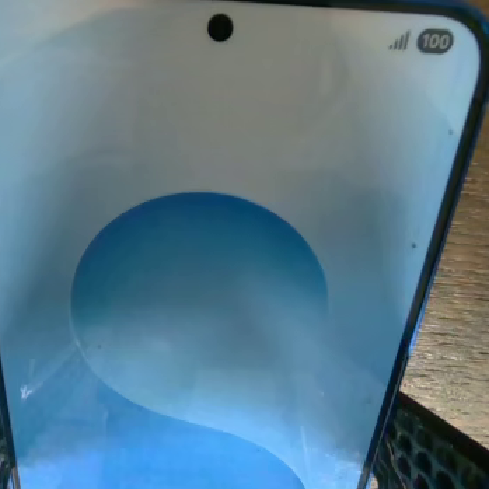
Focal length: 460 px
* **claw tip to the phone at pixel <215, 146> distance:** 0.06 m
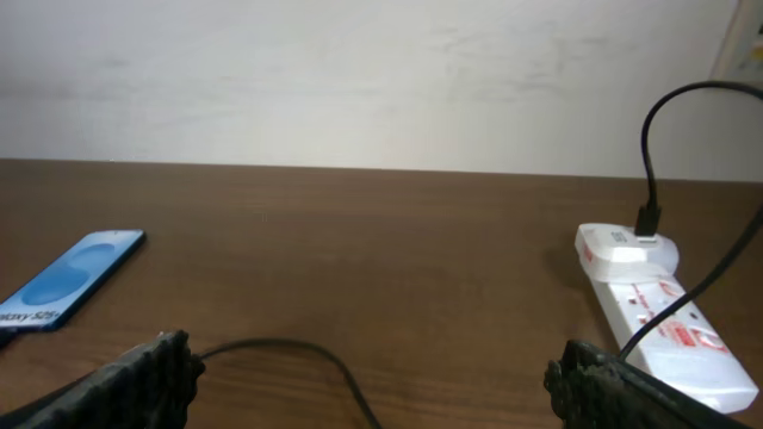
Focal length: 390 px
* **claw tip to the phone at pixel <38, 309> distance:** 0.41 m
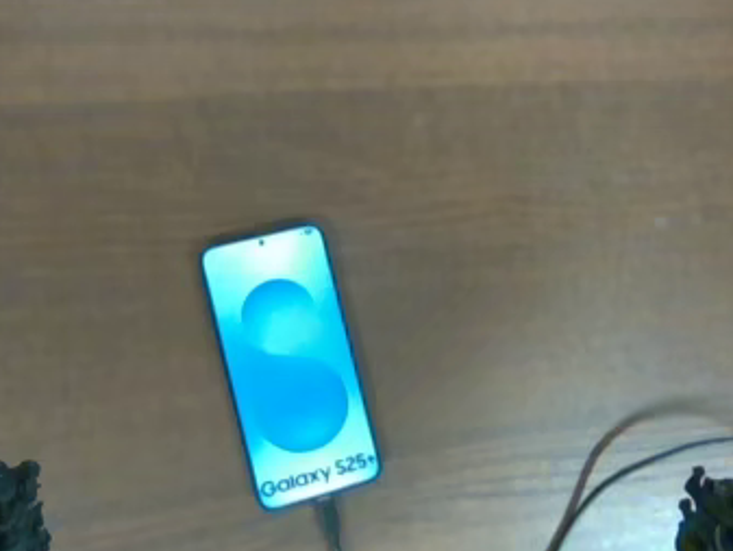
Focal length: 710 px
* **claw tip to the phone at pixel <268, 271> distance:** 0.33 m
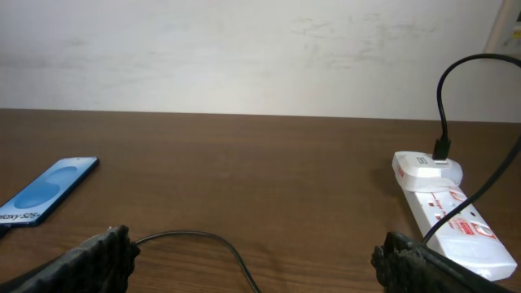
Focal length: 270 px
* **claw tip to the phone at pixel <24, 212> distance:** 0.41 m
